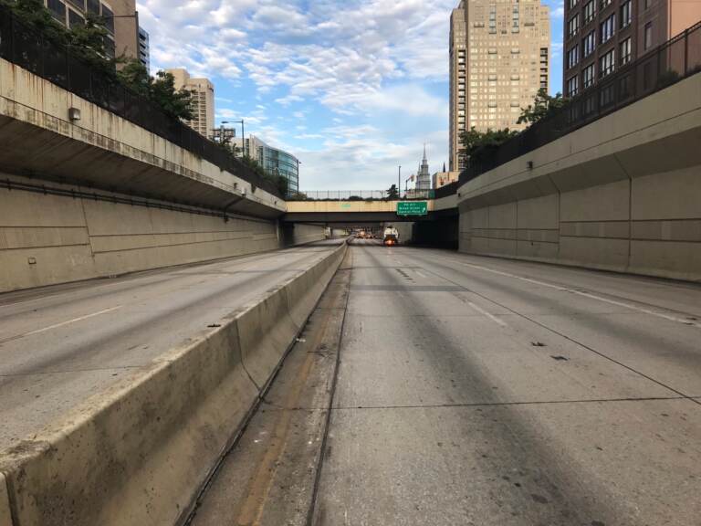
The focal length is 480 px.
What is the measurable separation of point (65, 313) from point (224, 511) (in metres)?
9.91

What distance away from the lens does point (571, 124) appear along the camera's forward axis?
80.0 ft

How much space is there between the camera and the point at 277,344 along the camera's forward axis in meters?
6.89

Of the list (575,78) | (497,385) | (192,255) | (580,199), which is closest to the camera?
(497,385)

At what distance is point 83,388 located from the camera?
17.8 feet

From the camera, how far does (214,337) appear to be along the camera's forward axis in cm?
443

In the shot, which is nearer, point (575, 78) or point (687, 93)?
point (687, 93)

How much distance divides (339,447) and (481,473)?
118 cm

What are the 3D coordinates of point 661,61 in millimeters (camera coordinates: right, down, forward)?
(11258, -7290, 17297)

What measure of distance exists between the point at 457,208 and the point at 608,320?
4402 cm

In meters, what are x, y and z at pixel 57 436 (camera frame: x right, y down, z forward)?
(-1.37, 0.81, 2.22)

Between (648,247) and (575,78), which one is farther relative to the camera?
(575,78)

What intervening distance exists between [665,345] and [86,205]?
2115 centimetres

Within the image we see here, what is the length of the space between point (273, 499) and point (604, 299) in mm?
11410

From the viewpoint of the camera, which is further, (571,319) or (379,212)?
(379,212)

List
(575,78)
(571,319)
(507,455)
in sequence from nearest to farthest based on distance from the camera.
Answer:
1. (507,455)
2. (571,319)
3. (575,78)

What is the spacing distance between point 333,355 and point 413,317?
3.53 meters

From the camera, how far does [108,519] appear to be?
240 centimetres

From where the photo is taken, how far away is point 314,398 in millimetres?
5320

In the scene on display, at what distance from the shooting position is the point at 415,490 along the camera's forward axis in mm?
3359

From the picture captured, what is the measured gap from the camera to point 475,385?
5.60m

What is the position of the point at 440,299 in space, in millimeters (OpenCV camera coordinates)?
(2483, 996, 13188)

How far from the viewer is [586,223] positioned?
23.1m
